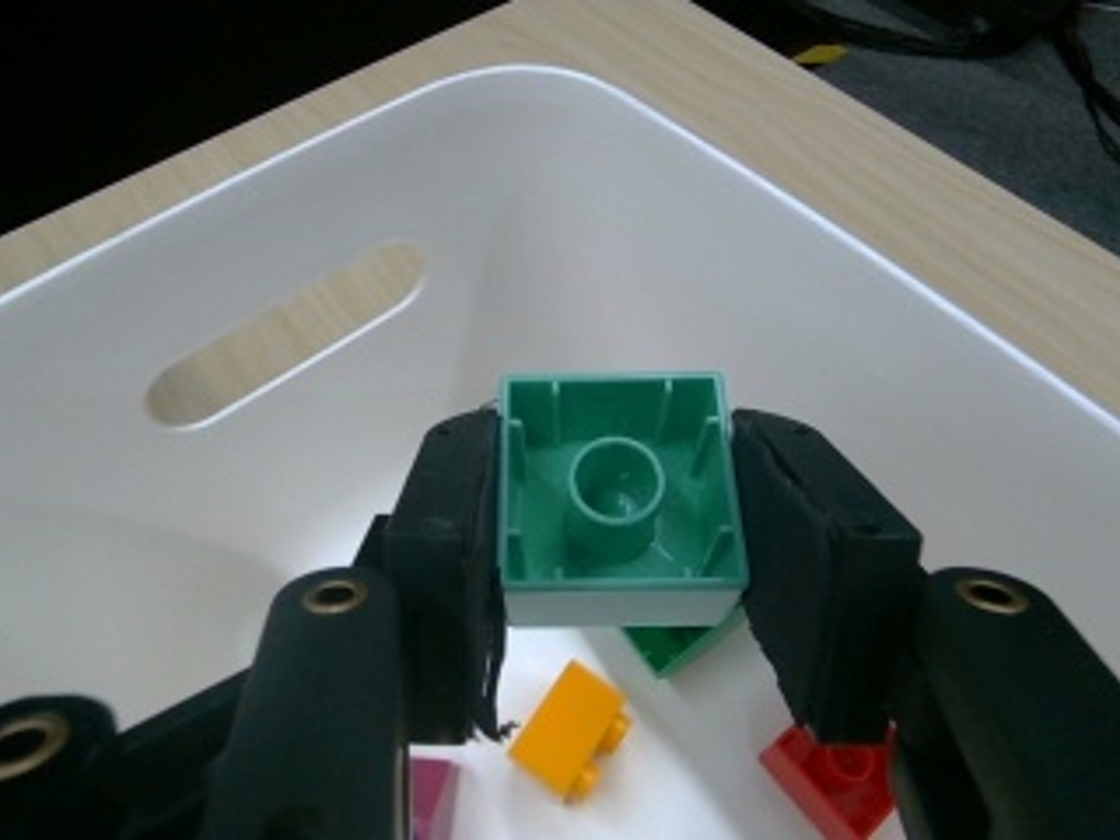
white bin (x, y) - (22, 509)
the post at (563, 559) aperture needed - No post in this image.
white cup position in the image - Not in frame.
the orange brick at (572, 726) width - 3.1 cm.
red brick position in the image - (831, 775)
